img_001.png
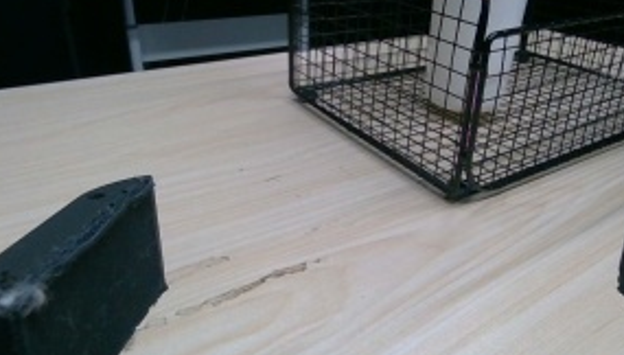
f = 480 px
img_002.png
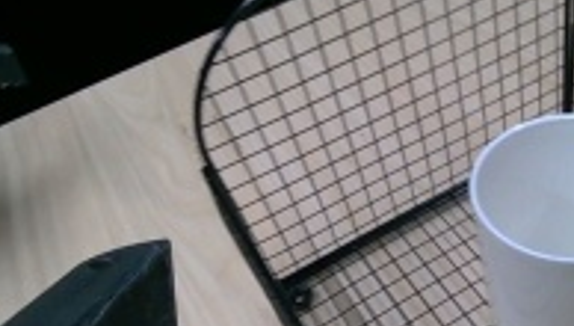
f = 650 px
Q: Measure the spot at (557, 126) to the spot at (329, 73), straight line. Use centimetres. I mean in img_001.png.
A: Approximately 21.4 cm
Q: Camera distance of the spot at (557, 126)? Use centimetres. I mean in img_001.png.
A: Approximately 36.9 cm
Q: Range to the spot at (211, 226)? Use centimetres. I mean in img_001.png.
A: Approximately 25.7 cm
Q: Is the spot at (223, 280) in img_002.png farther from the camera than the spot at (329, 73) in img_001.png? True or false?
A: False
